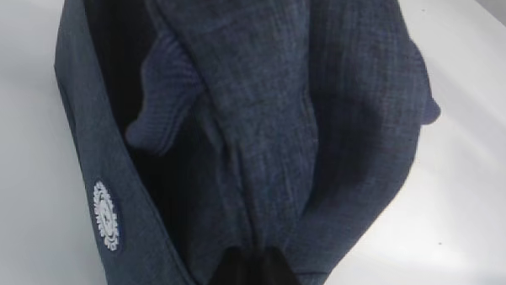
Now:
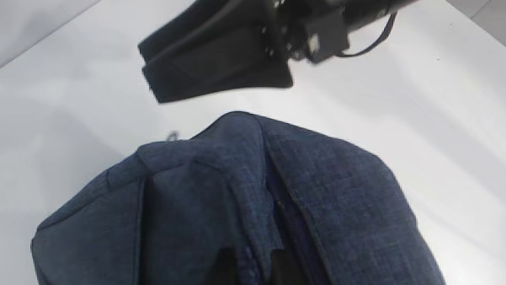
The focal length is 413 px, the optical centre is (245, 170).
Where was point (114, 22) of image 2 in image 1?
out of view
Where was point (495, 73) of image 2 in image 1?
[491, 15]
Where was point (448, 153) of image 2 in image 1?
[447, 78]
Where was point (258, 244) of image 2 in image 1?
moved
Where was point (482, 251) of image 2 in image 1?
[478, 169]
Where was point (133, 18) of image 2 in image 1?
out of view
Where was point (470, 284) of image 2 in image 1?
[467, 197]
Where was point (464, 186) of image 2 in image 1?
[462, 109]
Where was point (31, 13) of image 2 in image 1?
out of view
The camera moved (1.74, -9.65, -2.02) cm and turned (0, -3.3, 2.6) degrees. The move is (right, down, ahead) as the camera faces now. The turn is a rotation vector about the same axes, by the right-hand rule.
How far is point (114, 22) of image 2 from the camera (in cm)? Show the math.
Same point in image 1: out of view, so can't triangulate
Estimated depth ~ 39.9 cm
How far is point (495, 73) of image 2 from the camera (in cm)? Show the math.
Same point in image 1: (491, 15)
Lens distortion: small
Without the rotation = (491, 15) rotated by (0, 3.3, -2.6) degrees = (517, -3)
Shift in y = -3 - 73 = -76 px
Pixels from centre = -3 - 170 = -173 px
Depth = (focal length * move down - pixels from centre * move ahead) / shift = (413 * (-9.65) - (-173) * (-2.02)) / (-76) = (-3985.45 - 349.46) / (-76) = -4334.91 / (-76) = 57.0 cm
